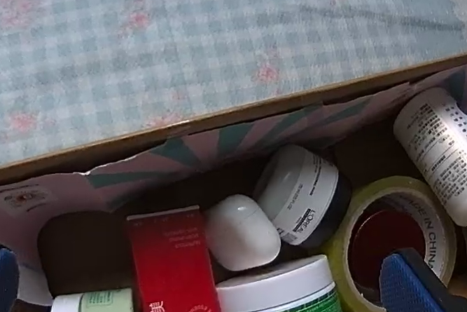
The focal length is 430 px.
Panning which way, right or left, would bring the tape roll through the centre of the view before it exits?
a) right
b) left
-> a
From the camera's view, to catch the white lid before it topples sideways into the white bottle at (456, 165), put the support on its right or left side?
a) right
b) left
-> a
Would the tape roll survive a crop that discards the right half of the image?
a) yes
b) no
-> b
Is the white bottle at (456, 165)'s pixel column index in the image lower than the white lid's?
a) no
b) yes
-> a
Viewing this photo on a small screen that starts at the top and scrolls down, which of the white lid or the black-and-white jar comes into view last?
a) the white lid
b) the black-and-white jar
-> a
